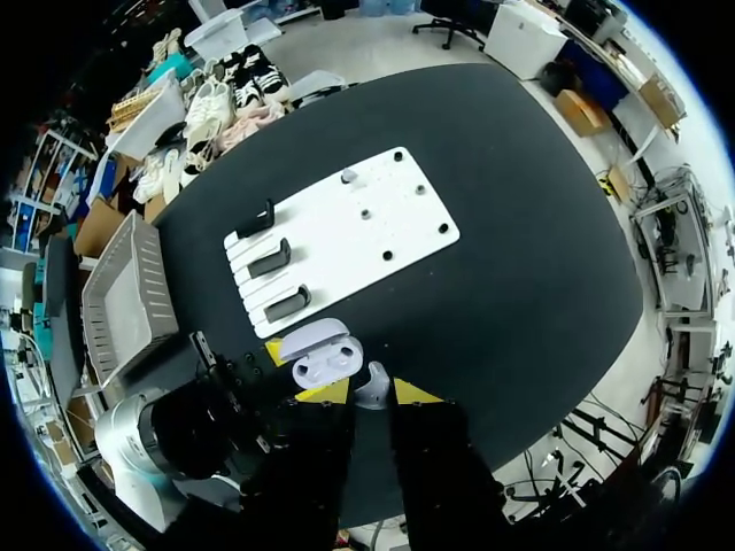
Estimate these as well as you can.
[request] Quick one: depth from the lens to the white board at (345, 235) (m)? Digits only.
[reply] 0.300
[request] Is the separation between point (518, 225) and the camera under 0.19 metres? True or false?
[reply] False.
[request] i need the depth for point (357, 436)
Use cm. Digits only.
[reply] 28.9
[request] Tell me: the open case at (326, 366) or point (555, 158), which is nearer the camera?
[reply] open case at (326, 366)
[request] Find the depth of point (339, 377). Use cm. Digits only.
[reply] 15.1
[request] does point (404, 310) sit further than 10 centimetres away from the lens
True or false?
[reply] True.
